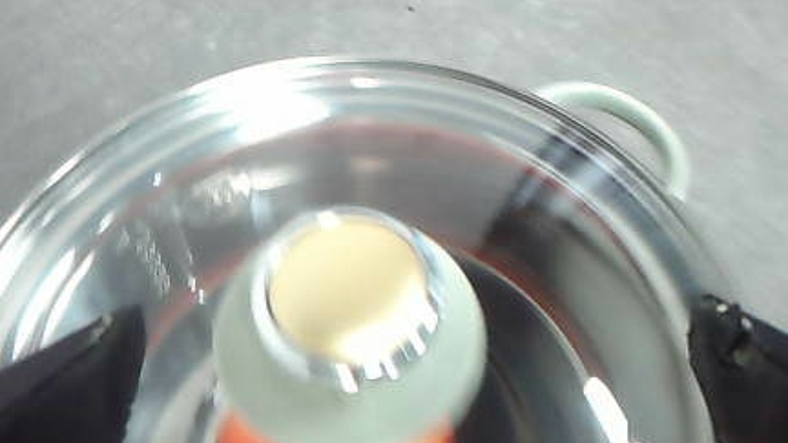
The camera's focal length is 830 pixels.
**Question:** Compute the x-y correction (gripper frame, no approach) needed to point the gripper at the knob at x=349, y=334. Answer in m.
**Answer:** 0.017 metres left, 0.036 metres down

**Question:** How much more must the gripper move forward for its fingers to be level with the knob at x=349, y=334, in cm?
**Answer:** 5.5 centimetres

